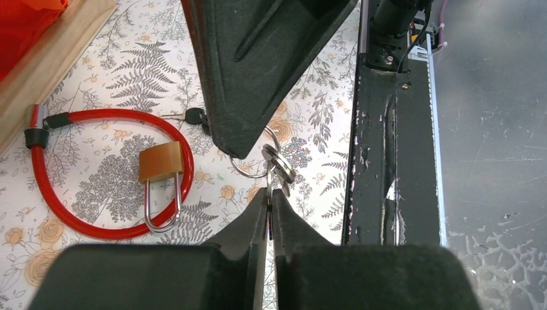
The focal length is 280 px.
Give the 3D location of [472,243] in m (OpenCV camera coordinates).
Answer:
(0.256, 0.110, 0.355)

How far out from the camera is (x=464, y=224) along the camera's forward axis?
0.365 metres

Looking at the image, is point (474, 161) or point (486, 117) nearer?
point (474, 161)

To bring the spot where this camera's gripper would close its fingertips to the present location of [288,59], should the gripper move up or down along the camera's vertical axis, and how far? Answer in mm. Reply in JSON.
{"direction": "up", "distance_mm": 58}

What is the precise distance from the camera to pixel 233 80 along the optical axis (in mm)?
99

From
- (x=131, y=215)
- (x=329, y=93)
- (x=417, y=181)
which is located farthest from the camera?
(x=329, y=93)

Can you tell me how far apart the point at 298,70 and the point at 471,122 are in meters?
0.446

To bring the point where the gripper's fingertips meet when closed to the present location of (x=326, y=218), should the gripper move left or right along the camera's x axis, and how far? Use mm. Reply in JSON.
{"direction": "right", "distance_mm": 68}

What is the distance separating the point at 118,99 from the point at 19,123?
0.125 m

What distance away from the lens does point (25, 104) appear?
1.213 feet

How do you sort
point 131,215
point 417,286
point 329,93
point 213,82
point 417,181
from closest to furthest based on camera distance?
1. point 417,286
2. point 213,82
3. point 131,215
4. point 417,181
5. point 329,93

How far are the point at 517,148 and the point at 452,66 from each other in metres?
0.168

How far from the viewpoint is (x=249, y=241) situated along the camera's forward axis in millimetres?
79

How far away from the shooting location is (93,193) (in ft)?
1.144

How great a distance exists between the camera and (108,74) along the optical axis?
424mm

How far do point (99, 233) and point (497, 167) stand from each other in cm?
54.5

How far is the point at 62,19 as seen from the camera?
393mm

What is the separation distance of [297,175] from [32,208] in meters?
0.332

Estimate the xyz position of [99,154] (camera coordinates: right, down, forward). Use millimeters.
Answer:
(-236, -4, 371)

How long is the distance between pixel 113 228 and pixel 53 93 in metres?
0.232

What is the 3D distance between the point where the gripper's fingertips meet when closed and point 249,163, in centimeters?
23.5

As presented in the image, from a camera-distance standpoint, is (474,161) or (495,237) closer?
(495,237)

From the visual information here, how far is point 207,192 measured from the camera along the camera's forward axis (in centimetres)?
36.0

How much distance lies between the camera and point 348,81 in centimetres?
45.2

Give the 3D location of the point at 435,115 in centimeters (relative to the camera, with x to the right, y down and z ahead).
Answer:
(25.3, -6.6, 43.3)

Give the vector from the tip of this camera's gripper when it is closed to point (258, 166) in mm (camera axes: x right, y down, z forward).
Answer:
(-20, -7, 232)
